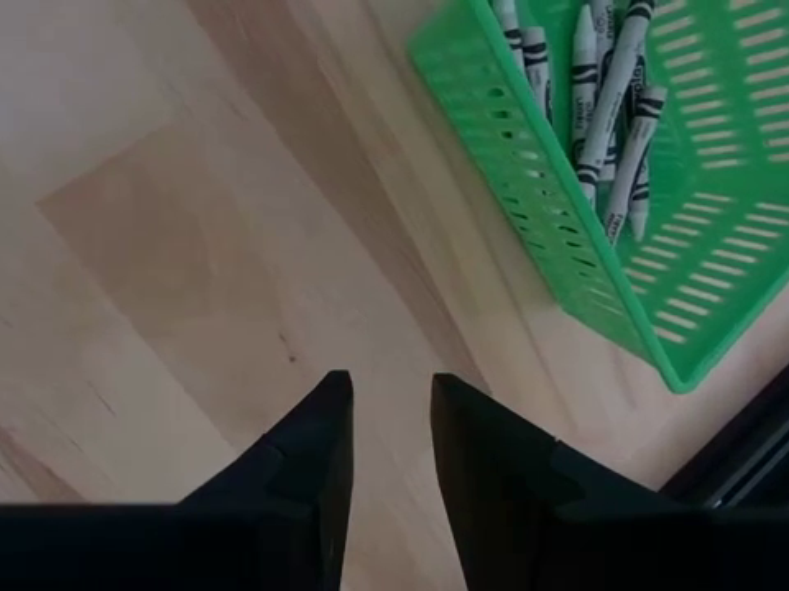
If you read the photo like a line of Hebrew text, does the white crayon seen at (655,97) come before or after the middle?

before

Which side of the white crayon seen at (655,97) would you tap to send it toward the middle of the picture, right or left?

right

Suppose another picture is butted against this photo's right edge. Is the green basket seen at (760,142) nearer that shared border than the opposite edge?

yes

